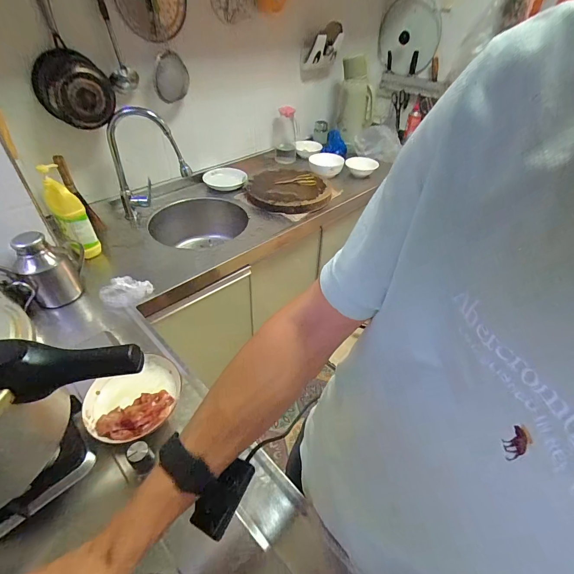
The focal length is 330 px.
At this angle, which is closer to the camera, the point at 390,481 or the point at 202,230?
the point at 390,481

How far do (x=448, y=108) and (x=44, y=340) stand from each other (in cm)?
103.0

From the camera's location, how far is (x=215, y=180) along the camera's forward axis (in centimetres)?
136.7

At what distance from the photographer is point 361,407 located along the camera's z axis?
41.0cm

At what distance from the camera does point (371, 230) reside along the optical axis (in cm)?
29.8

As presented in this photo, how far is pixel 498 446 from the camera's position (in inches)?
10.58

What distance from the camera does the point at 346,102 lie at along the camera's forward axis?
5.047ft

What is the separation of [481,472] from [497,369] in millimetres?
96

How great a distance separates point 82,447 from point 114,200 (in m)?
0.86

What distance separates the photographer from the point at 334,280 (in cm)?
30.8

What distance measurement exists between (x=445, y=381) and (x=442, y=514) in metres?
0.13

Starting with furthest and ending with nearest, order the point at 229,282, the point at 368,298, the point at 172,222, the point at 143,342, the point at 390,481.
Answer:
the point at 172,222
the point at 229,282
the point at 143,342
the point at 390,481
the point at 368,298

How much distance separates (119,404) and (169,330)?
1.184ft

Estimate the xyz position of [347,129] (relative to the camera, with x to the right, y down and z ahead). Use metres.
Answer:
(0.294, -0.768, 1.594)

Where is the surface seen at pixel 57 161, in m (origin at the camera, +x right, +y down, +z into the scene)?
(-0.680, -0.371, 0.970)

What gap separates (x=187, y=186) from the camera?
1311mm

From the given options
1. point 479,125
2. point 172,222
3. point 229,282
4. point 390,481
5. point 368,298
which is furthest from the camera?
point 172,222

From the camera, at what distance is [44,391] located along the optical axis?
0.42 meters

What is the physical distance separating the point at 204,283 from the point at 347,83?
117.2cm

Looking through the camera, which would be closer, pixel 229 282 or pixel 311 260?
pixel 229 282

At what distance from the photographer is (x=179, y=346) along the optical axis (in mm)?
1022

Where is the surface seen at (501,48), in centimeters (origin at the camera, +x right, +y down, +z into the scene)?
(14.7, -16.3, 22.4)
